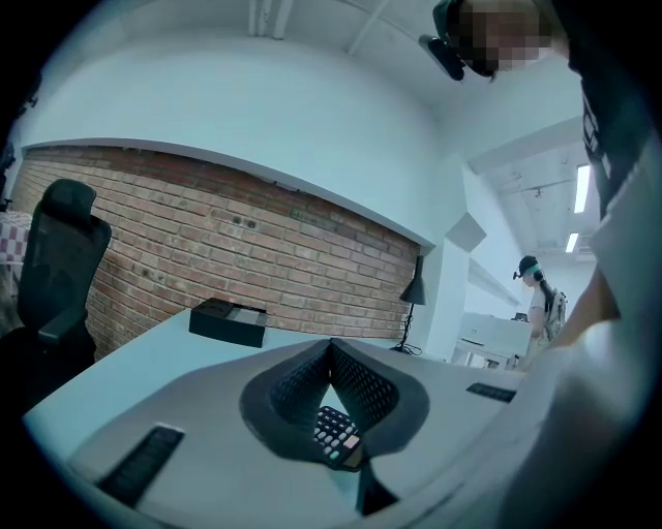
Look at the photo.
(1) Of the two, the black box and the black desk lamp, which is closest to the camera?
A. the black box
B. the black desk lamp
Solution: A
